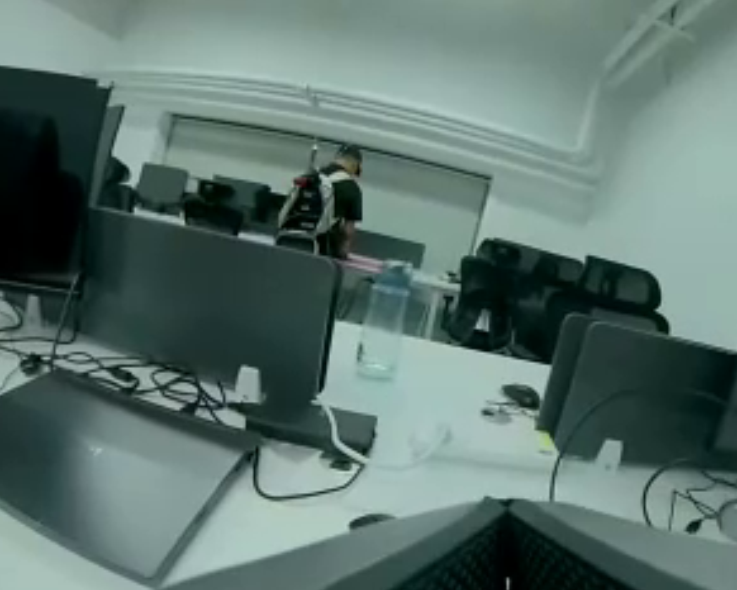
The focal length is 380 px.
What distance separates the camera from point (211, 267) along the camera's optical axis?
0.63 m

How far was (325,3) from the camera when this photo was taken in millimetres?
3361

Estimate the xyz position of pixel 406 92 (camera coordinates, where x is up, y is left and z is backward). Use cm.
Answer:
(185.9, -26.2, -333.6)

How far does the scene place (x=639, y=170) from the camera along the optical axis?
234.8cm

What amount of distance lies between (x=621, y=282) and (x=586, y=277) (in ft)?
0.45

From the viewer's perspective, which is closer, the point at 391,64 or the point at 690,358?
the point at 690,358

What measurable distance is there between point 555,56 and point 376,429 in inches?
147.20

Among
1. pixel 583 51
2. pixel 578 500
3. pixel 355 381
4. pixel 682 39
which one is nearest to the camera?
pixel 578 500

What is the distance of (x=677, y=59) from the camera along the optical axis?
6.519 feet

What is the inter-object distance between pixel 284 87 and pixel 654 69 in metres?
3.15

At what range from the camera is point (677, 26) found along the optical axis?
1603mm

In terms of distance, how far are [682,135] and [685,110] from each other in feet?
0.71

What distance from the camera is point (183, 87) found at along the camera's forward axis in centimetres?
357.3

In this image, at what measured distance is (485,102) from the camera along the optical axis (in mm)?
3181

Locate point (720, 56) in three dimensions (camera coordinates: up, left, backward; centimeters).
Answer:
(156.1, -199.8, -146.1)

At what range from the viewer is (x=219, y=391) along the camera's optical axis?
0.66 meters

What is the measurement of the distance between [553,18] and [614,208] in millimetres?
1835

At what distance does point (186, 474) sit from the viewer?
40.7 cm

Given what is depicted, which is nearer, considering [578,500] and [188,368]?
[578,500]

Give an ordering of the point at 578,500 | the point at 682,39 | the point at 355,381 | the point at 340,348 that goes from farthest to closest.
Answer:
the point at 682,39
the point at 340,348
the point at 355,381
the point at 578,500

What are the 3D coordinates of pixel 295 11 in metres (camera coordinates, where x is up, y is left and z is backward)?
(2.737, 0.881, -3.444)

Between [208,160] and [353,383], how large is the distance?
4127 mm

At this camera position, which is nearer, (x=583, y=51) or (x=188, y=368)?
(x=188, y=368)
